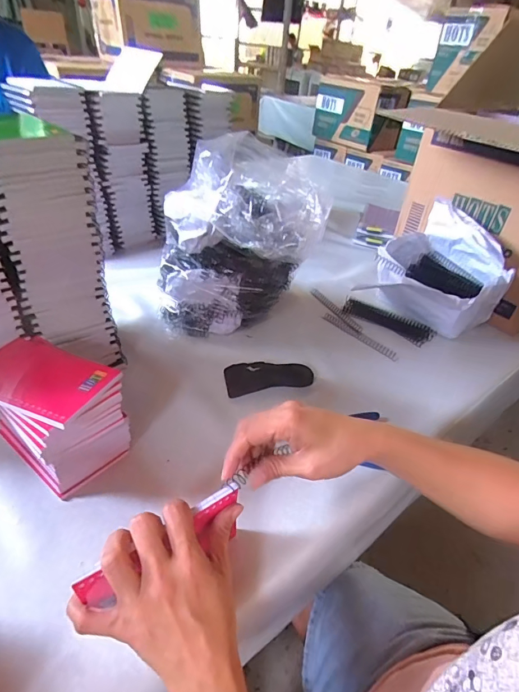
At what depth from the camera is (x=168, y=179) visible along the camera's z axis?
32.95 inches

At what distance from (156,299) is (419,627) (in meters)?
0.584

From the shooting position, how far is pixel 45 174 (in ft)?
1.270

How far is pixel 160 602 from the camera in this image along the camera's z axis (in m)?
0.249

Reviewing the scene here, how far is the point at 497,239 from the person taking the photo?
2.014 feet

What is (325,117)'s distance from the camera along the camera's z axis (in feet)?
6.937

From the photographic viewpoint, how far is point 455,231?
0.661m

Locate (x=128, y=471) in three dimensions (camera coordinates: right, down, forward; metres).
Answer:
(-0.141, 0.136, 0.410)

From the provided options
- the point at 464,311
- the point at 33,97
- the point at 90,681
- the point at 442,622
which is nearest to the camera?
the point at 90,681

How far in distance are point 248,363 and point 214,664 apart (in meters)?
0.359

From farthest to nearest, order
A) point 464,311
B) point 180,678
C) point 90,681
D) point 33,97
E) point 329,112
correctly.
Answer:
1. point 329,112
2. point 33,97
3. point 464,311
4. point 90,681
5. point 180,678

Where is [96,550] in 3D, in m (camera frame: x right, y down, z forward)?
(-0.147, 0.185, 0.338)

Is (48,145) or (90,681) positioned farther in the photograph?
(48,145)

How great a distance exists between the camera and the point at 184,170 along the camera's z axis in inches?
33.36

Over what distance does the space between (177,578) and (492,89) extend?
88.1 centimetres

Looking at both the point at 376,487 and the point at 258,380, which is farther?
the point at 258,380

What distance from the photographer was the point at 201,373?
0.540 meters

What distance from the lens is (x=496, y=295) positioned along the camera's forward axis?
609mm

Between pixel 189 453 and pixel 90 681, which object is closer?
pixel 90 681

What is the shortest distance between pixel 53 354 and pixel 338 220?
84.6cm

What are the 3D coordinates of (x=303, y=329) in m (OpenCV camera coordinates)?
(0.073, -0.025, 0.643)

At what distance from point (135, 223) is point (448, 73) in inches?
60.93

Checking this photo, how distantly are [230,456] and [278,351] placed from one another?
298 mm
